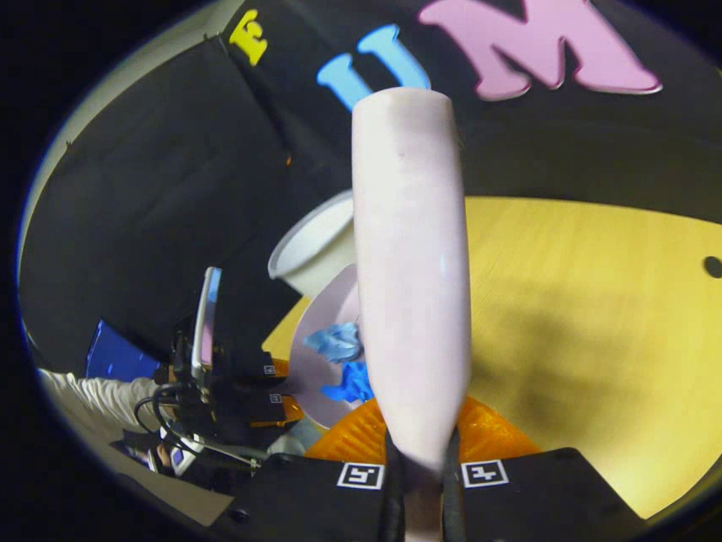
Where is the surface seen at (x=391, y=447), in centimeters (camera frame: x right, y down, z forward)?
(0.8, 7.4, 8.1)

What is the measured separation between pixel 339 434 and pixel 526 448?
0.07m

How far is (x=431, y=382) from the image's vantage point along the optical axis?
0.08 m

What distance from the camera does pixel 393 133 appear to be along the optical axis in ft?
0.26

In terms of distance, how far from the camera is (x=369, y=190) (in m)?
0.08

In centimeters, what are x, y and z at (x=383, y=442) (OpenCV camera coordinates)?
(0.5, 7.2, 8.2)

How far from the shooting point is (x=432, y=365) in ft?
0.25

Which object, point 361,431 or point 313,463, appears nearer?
point 313,463

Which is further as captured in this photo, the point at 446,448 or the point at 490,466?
the point at 446,448

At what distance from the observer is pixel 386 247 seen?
0.08 meters

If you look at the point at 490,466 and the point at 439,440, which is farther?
the point at 439,440

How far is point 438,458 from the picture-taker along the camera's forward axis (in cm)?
7.7

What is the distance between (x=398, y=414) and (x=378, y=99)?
126 millimetres

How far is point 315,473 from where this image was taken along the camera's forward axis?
58 mm

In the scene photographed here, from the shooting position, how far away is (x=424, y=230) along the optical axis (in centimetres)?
7.7

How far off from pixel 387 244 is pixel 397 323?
2.7 cm

